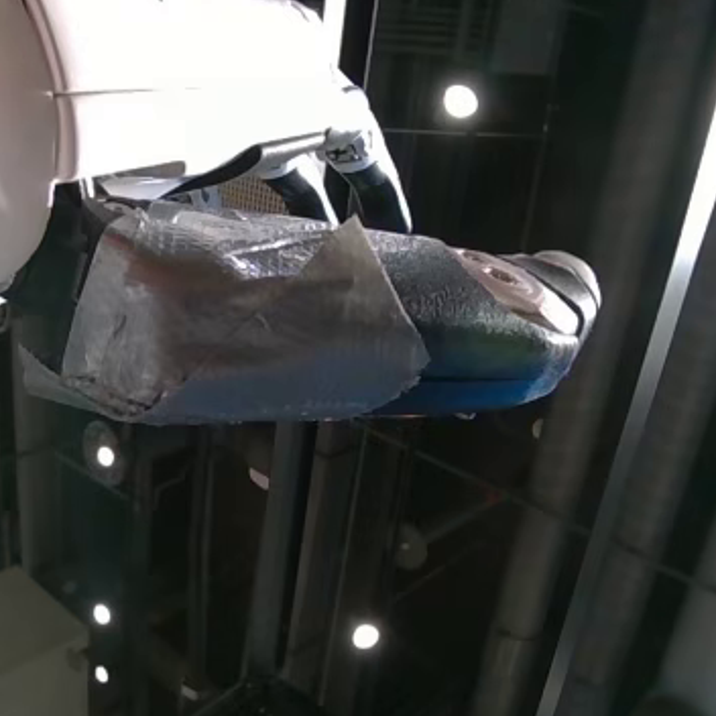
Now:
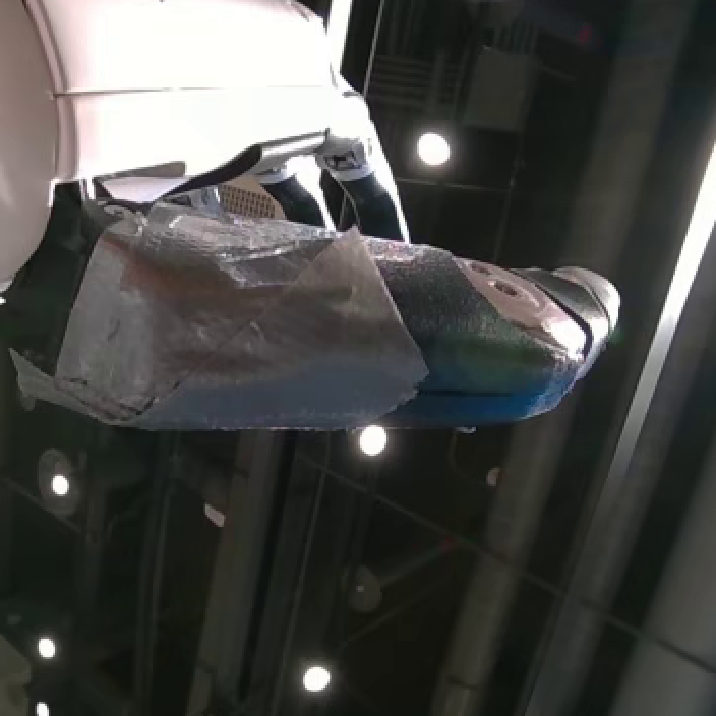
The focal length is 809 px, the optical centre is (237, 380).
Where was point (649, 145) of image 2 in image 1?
[688, 80]
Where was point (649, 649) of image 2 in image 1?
[702, 597]
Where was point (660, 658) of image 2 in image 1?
[713, 605]
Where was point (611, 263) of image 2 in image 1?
[650, 207]
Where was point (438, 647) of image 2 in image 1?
[487, 601]
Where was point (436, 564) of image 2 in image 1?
[481, 519]
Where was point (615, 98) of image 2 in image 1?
[650, 33]
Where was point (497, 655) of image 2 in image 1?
[546, 607]
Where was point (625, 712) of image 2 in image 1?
[679, 660]
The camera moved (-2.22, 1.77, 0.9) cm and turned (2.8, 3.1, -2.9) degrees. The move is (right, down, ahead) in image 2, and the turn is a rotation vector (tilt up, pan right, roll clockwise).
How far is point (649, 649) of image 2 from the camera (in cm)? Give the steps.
In image 1: (702, 597)
Lens distortion: small
Without the rotation = (702, 597) rotated by (-2.8, -3.1, 2.9) degrees = (640, 655)
Shift in x = 640 - 649 = -9 px, too small to triangulate
Depth: about 247.6 cm
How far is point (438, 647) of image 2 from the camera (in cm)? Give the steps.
In image 1: (487, 601)
Lens distortion: small
Without the rotation = (487, 601) rotated by (-2.8, -3.1, 2.9) degrees = (431, 652)
Shift in x = 431 - 438 = -7 px, too small to triangulate
Depth: about 297.3 cm
